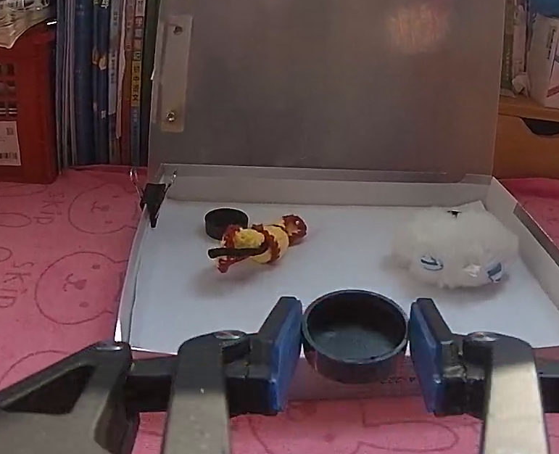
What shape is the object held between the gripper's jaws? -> It is round, like a shallow cup or cap.
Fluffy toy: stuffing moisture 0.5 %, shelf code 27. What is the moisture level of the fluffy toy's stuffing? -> The stuffing moisture of the fluffy toy is 0.5 %.
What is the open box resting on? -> It is resting on a pink cloth printed with cartoon faces and lettering.
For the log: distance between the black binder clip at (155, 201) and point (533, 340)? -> approx 11.0 inches
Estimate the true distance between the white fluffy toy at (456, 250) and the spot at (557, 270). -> Around 3.3 inches, point to point.
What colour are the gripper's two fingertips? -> The gripper's fingertips are blue.
